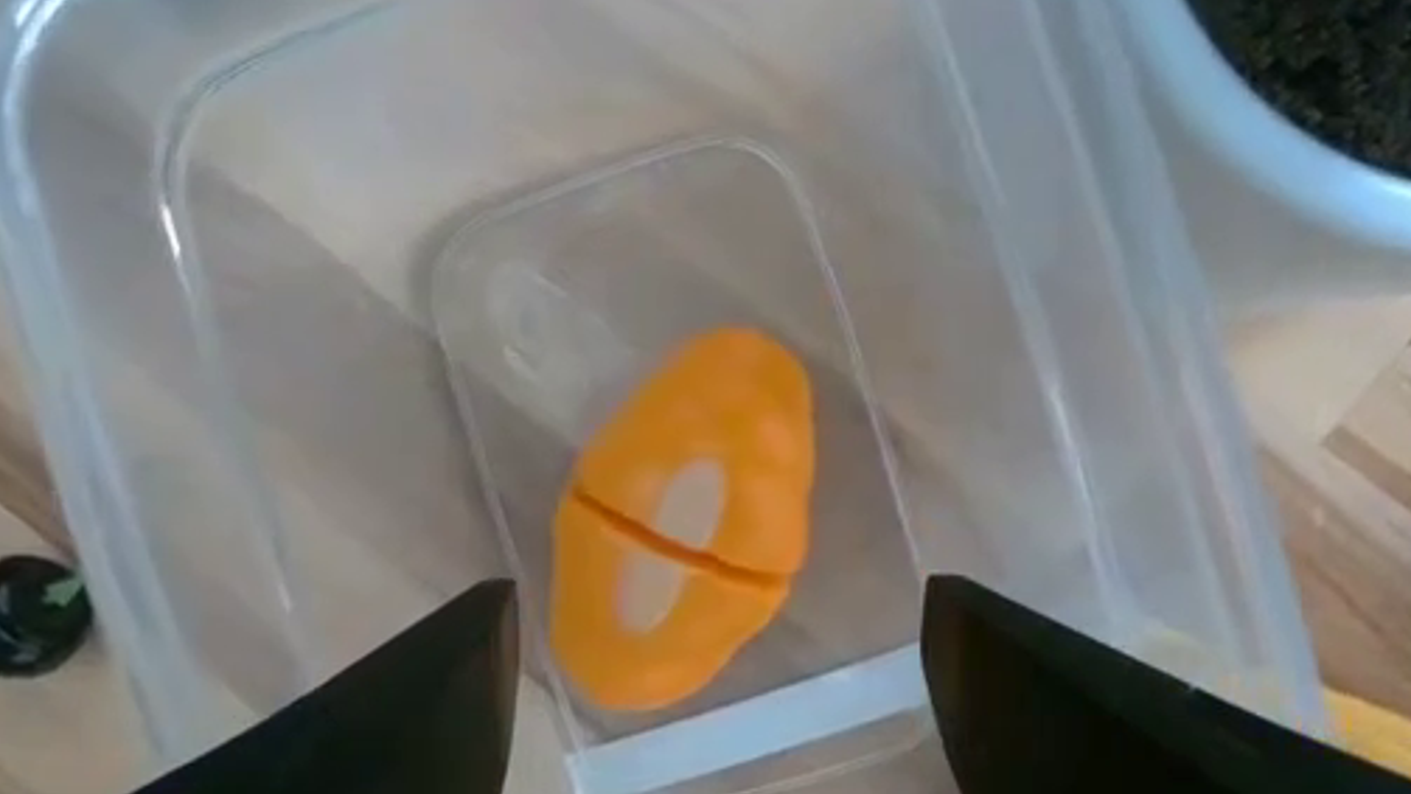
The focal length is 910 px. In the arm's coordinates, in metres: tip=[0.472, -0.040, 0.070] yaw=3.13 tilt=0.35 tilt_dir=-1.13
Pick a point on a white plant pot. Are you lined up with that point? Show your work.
White plant pot: at (1356, 93)
Going straight down, the gripper lands at: (751, 557)
Gap right in the picture ≈ 0.070 m
Gap up in the picture ≈ 0.061 m
Picture right, in the arm's axes = (cos(yaw), sin(yaw)) = (cos(3.13), sin(3.13)) = (-1.000, 0.012)
Picture up, in the arm's axes = (-sin(yaw), cos(yaw)) = (-0.012, -1.000)
Move = gap right × picture right + gap up × picture up = 0.070 × (-1.000, 0.012) + 0.061 × (-0.012, -1.000) = (-0.071, -0.060) m
Target = tip + move = (0.472, -0.040) + (-0.071, -0.060) = (0.401, -0.100) m
Distance to move = √((-0.071)² + (-0.060)²) = 0.093 m
Lined up (within 0.02 m)? 0.093 ≥ 0.02, so no
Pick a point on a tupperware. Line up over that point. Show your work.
Tupperware: at (1078, 486)
Going straight down, the gripper lands at: (751, 557)
Gap right in the picture ≈ 0.061 m
Gap up in the picture ≈ 0.011 m
Picture right, in the arm's axes = (cos(yaw), sin(yaw)) = (cos(3.13), sin(3.13)) = (-1.000, 0.012)
Picture up, in the arm's axes = (-sin(yaw), cos(yaw)) = (-0.012, -1.000)
Move = gap right × picture right + gap up × picture up = 0.061 × (-1.000, 0.012) + 0.011 × (-0.012, -1.000) = (-0.061, -0.010) m
Target = tip + move = (0.472, -0.040) + (-0.061, -0.010) = (0.411, -0.050) m
Distance to move = √((-0.061)² + (-0.010)²) = 0.062 m
Lined up to begin with (within 0.02 m)? 0.062 ≥ 0.02, so no
